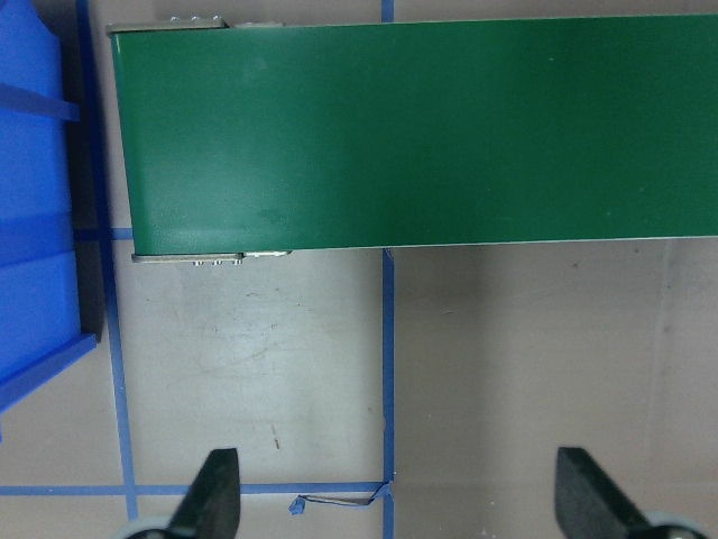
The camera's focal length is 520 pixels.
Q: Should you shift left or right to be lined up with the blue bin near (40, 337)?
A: Left.
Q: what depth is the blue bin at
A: About 15.3 in.
